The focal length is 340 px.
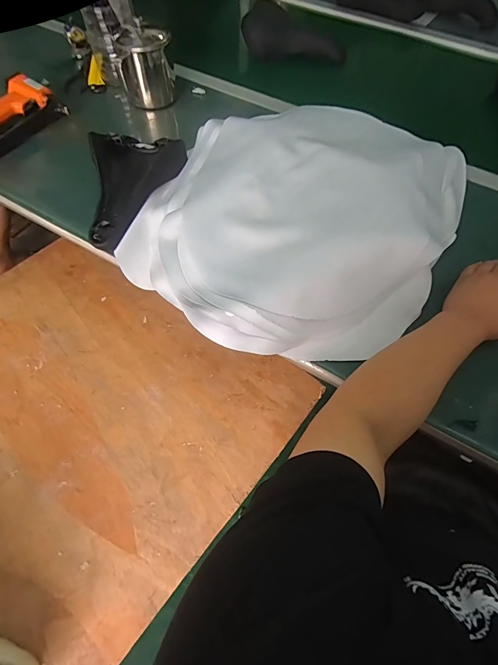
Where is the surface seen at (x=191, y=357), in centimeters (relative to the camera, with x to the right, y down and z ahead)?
(-13.2, 5.8, 78.1)

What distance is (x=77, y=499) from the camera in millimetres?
638

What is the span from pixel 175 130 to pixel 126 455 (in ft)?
2.41

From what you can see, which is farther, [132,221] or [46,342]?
[46,342]

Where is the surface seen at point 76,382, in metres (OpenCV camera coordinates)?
(-0.376, 0.110, 0.746)

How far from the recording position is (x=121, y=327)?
0.82 metres

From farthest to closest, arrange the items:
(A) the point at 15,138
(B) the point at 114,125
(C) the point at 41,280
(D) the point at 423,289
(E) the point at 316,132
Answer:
(C) the point at 41,280, (B) the point at 114,125, (A) the point at 15,138, (E) the point at 316,132, (D) the point at 423,289

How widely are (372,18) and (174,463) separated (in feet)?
4.41

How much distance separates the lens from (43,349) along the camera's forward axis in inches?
30.74

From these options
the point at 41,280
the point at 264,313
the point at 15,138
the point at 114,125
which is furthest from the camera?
the point at 41,280

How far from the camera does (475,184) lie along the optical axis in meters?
0.62

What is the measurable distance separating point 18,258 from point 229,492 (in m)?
1.13

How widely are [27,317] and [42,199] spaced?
28.4 cm

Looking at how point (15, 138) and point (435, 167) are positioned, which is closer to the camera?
point (435, 167)

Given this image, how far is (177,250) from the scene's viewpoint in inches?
18.00

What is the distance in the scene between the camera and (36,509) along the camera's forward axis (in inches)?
24.76

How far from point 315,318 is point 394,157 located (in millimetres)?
287

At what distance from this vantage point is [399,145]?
53.1 centimetres

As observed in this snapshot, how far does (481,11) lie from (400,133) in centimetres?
82.3

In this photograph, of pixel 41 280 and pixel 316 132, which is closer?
pixel 316 132

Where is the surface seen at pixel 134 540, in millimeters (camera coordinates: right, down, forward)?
(-203, 370, 609)

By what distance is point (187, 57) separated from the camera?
1615 mm

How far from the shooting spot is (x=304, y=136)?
0.54 m
